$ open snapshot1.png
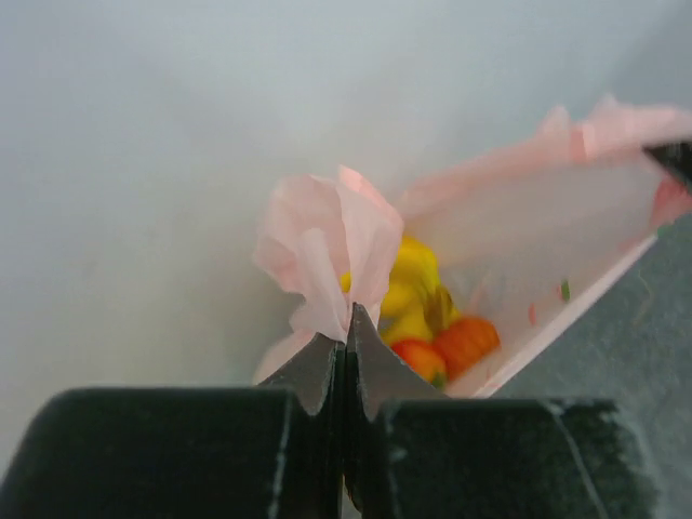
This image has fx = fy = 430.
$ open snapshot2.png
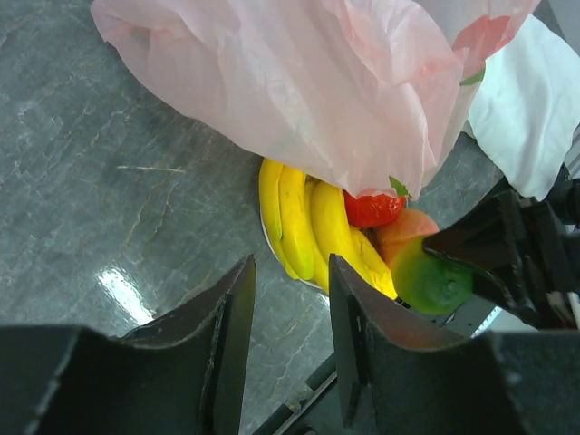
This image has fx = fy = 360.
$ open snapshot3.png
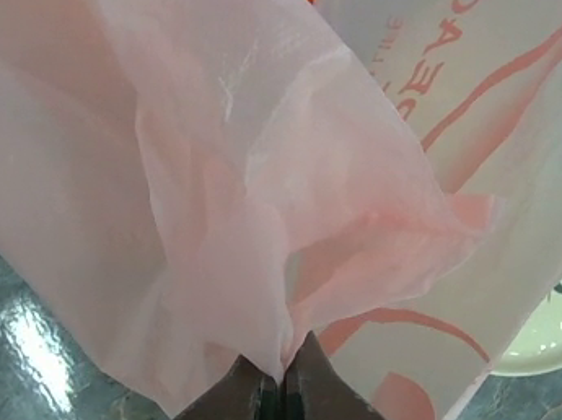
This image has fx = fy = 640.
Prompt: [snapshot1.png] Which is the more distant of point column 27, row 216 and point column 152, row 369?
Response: point column 152, row 369

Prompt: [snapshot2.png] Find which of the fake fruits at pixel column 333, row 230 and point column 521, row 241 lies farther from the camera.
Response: fake fruits at pixel column 333, row 230

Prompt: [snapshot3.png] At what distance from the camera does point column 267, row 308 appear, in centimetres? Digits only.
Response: 12.1

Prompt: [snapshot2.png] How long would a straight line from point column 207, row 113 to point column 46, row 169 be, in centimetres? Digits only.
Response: 18.3

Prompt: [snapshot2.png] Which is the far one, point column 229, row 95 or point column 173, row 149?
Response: point column 173, row 149

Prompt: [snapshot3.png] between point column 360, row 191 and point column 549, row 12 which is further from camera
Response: point column 549, row 12

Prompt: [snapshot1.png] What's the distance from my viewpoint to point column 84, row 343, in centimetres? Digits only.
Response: 41.6

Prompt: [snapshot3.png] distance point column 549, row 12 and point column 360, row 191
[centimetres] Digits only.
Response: 11.0

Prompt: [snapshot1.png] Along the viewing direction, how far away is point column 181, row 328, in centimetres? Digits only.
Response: 46.3

